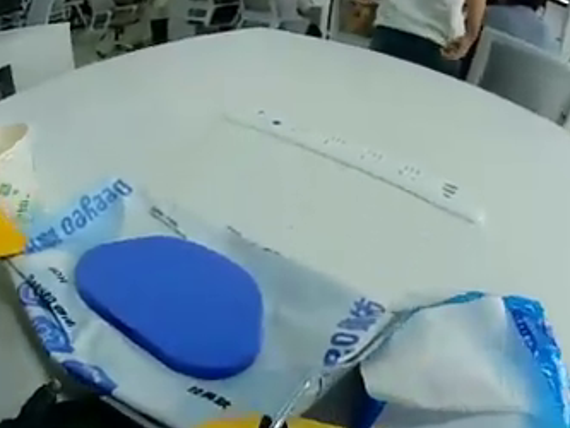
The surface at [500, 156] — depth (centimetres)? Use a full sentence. From where the picture was taken, the surface at [500, 156] is about 42.7 cm away.
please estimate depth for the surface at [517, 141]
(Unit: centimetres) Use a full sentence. The range from the camera to the surface at [517, 141] is 49.5 cm.
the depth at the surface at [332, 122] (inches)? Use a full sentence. From the lens, the surface at [332, 122] is about 16.7 in away.
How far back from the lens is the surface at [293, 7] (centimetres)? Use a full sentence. The distance from the camera to the surface at [293, 7] is 252.2 cm.
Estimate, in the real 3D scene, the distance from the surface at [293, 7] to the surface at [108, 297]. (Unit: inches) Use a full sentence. The Euclidean distance from the surface at [293, 7] to the surface at [108, 297] measures 114.3 in.
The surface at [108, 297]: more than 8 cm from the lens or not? Yes
